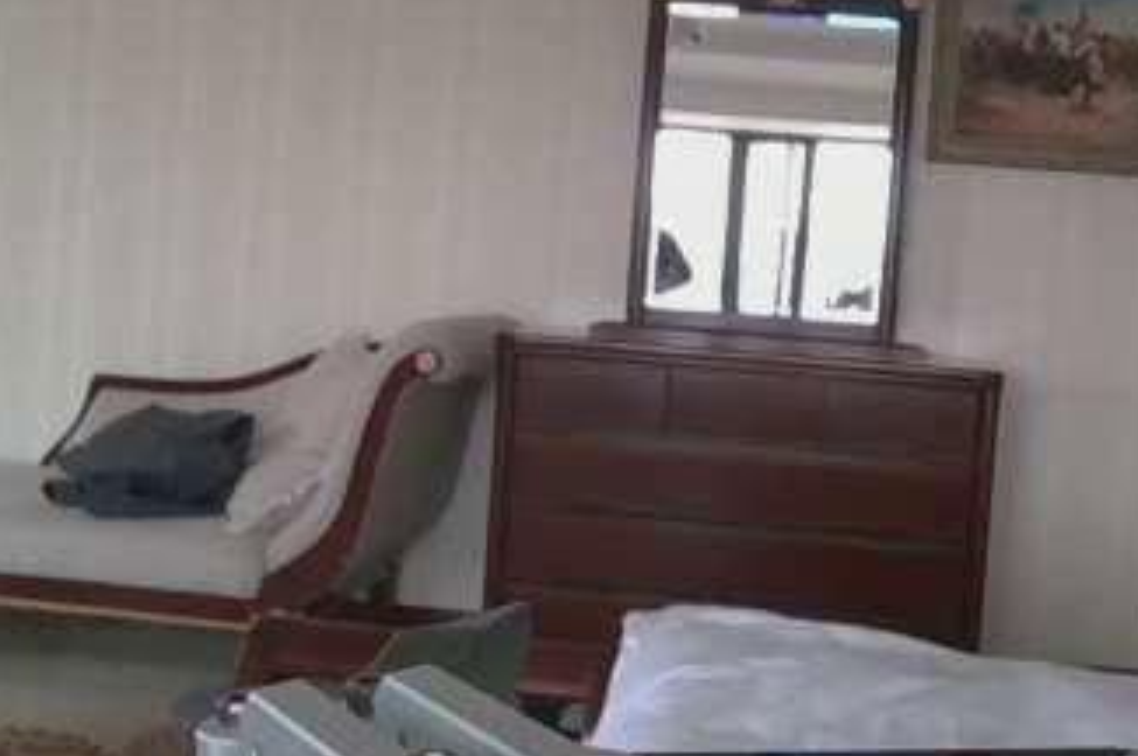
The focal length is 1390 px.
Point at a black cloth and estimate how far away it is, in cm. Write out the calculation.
Position in the image: (155, 463)
Edges: (54, 460), (246, 460)
Span in pixels = 246 - 54 = 192 px
Physical span ≈ 42.3 cm
Distance from the camera = focal length · physical span / span in pixels = 1390 · 42.3 / 192 = 306.2 cm
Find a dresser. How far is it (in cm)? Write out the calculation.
Position in the image: (779, 474)
Edges: (494, 506), (987, 532)
Span in pixels = √((987 - 494)² + (532 - 506)²) = 494 px
Physical span ≈ 112.9 cm
Distance from the camera = focal length · physical span / span in pixels = 1390 · 112.9 / 494 = 317.7 cm
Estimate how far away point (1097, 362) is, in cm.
359.2
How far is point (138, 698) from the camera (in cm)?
299.6
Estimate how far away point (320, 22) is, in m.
3.625
